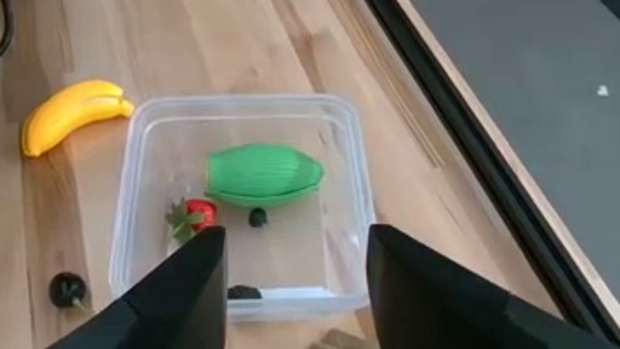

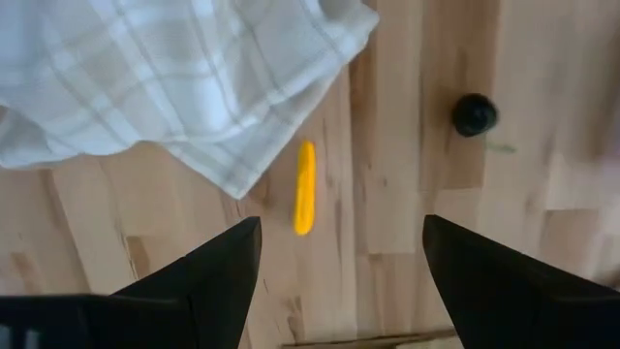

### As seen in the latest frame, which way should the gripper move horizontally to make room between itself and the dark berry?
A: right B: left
B

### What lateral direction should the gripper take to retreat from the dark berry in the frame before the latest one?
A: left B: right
B

